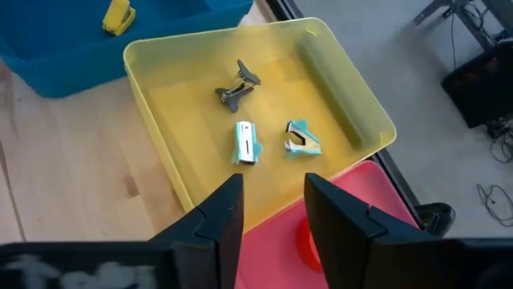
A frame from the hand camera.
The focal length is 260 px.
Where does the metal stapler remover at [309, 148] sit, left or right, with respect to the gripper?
right
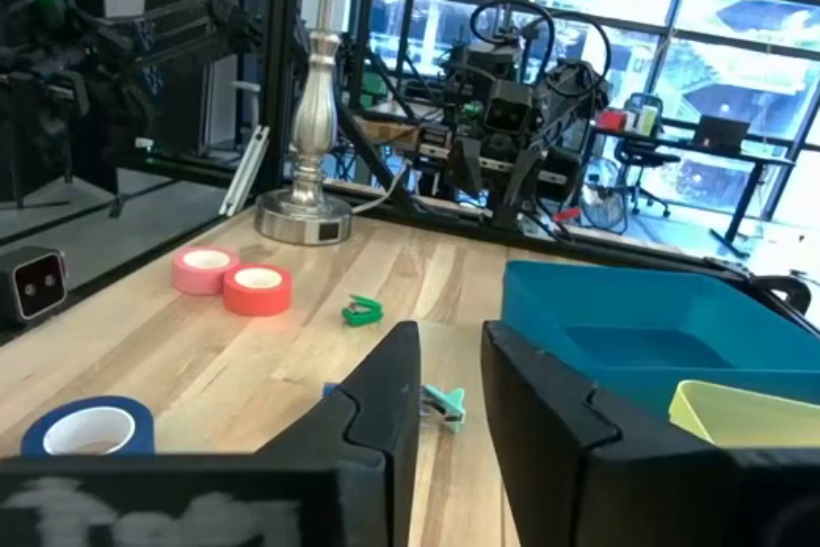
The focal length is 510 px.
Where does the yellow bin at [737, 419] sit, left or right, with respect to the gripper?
right
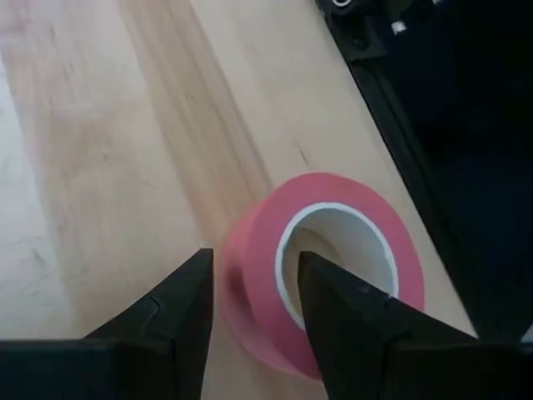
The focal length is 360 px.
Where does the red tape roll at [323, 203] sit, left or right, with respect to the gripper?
right
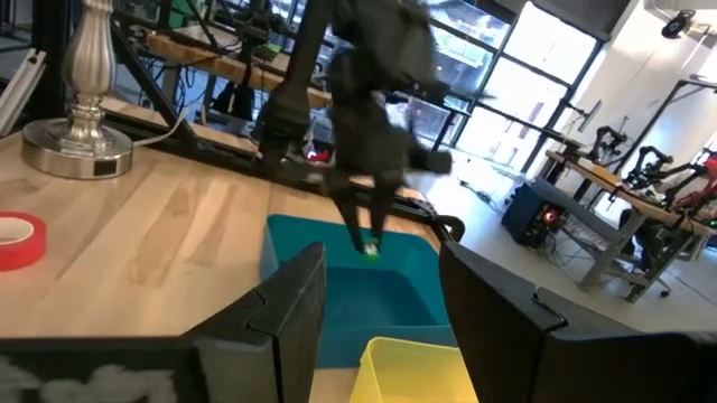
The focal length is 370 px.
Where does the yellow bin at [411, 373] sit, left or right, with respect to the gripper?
right
